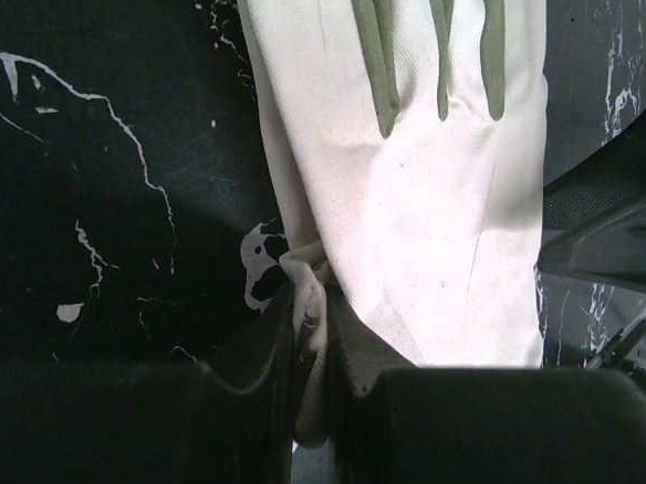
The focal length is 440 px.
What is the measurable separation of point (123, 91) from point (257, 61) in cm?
3.8

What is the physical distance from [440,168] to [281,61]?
8.1cm

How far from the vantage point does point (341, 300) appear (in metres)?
0.127

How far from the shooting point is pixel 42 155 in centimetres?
10.0

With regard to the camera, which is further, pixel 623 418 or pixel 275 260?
pixel 275 260

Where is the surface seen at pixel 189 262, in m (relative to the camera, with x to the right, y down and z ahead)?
(-0.039, 0.006, 0.127)

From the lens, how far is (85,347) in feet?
0.370

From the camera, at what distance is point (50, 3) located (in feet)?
0.315

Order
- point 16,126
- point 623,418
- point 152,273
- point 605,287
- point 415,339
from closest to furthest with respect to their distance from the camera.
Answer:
point 623,418 → point 16,126 → point 152,273 → point 415,339 → point 605,287

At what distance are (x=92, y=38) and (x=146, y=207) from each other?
1.70 inches

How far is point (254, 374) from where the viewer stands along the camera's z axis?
74 mm

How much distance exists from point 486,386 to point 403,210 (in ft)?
0.421

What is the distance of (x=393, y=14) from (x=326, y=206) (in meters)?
0.067

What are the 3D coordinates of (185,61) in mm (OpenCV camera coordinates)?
(-38, -50, 117)

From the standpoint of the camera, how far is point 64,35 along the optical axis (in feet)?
0.324

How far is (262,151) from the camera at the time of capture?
13.7 centimetres

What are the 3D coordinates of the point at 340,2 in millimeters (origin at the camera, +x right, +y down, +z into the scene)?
(5, -70, 126)

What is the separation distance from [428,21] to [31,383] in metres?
0.155

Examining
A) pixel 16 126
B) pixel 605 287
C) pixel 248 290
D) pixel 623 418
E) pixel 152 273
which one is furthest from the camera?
pixel 605 287

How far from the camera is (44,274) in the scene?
104 millimetres

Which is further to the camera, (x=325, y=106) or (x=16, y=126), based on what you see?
(x=325, y=106)

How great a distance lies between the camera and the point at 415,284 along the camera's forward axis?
171mm

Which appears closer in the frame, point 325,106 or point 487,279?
point 325,106
